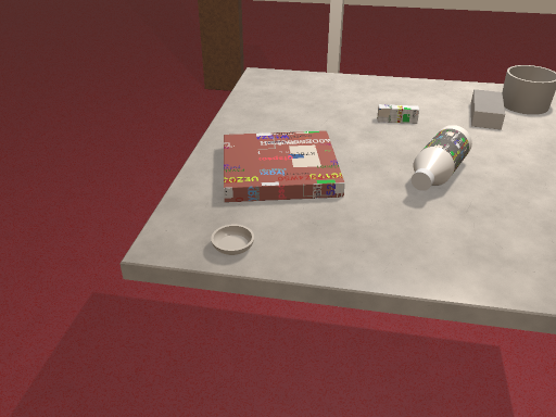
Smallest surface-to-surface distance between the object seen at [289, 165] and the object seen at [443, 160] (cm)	9.7
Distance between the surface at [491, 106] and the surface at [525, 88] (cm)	8.5
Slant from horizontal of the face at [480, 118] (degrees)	90
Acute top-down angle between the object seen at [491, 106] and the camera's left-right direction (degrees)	74
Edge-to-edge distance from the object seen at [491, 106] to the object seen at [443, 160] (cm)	13.6
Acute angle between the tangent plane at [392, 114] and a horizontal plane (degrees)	88
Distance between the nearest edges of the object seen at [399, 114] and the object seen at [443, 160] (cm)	11.2
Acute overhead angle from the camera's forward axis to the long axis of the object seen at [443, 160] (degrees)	33
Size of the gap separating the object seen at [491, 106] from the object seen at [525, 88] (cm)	0.9
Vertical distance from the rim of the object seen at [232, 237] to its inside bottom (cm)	1.1
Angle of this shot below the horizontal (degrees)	35
